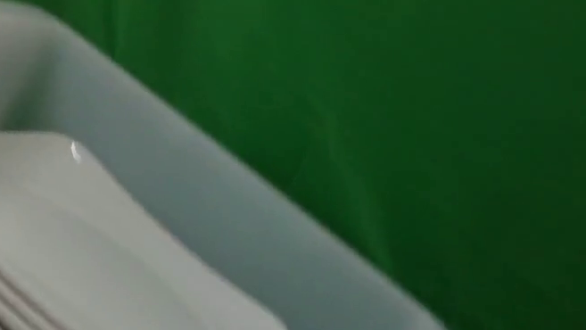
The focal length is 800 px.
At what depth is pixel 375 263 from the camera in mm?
687

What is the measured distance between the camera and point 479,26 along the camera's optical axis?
632mm

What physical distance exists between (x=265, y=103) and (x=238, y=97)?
0.87 inches

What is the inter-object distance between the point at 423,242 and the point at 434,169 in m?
0.064

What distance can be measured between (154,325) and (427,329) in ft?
0.848

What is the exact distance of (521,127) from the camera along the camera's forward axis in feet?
2.136

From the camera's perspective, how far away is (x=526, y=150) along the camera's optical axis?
2.153 feet

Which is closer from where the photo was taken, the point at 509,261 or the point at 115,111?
the point at 115,111

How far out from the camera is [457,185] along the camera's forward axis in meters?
0.672

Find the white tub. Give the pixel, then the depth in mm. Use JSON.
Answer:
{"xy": [274, 230], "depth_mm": 624}

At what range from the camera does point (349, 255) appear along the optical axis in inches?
25.05

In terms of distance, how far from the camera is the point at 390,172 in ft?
2.193

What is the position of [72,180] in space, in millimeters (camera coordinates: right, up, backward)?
(-149, -11, -541)

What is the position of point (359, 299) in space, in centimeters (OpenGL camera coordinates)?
(5.3, -10.7, -63.7)

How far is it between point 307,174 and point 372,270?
0.096 metres

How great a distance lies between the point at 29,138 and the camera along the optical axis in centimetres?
52.8
